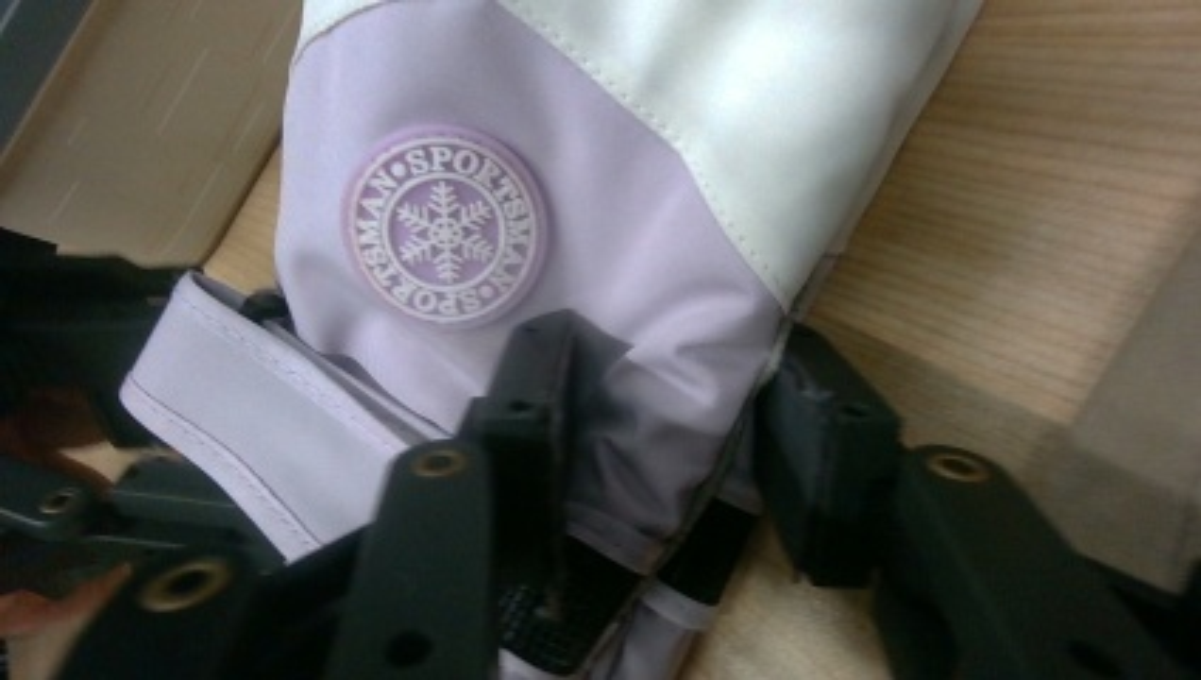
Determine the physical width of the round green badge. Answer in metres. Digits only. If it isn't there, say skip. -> skip
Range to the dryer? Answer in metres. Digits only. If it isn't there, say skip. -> skip
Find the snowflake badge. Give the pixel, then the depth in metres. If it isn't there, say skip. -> (443,230), 0.099 m
